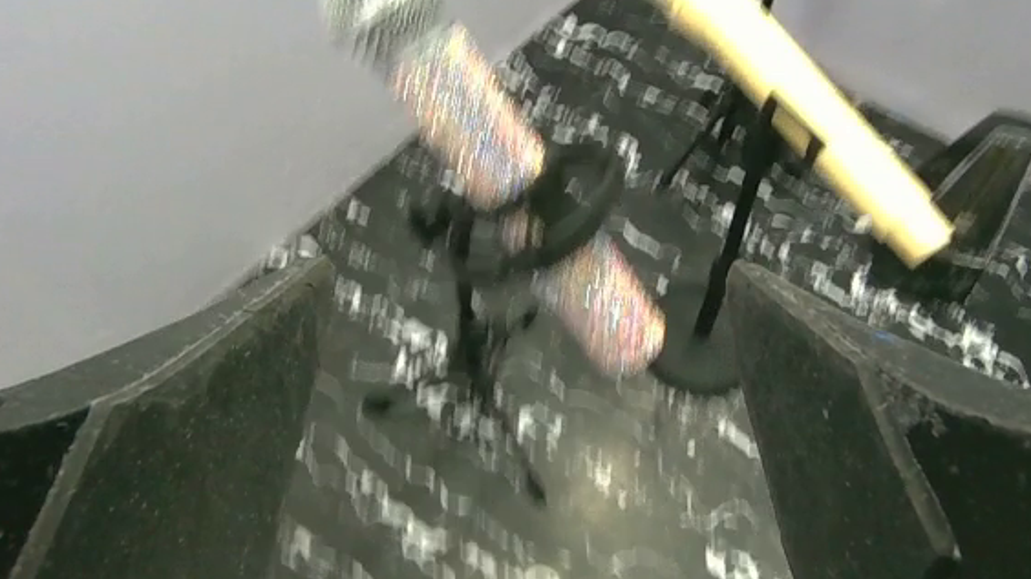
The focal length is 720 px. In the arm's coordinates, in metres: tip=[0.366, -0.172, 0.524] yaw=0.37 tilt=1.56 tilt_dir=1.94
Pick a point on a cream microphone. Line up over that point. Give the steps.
Cream microphone: pixel (710, 0)
Where the gripper would land: below the picture
Offset right in the picture ~ 0.107 m
Offset up in the picture ~ 0.279 m
Picture right, in the arm's axes = (cos(yaw), sin(yaw)) = (cos(0.37), sin(0.37)) = (0.932, 0.362)
Picture up, in the arm's axes = (-sin(yaw), cos(yaw)) = (-0.362, 0.932)
Move = offset right * picture right + offset up * picture up = 0.107 * (0.932, 0.362) + 0.279 * (-0.362, 0.932) = (-0.001, 0.299) m
New position = tip + move = (0.366, -0.172) + (-0.001, 0.299) = (0.365, 0.127) m
Length of the move = sqrt((-0.001)**2 + 0.299**2) = 0.299 m
Lined up before the move (within 0.02 m)? 0.299 >= 0.02, so no
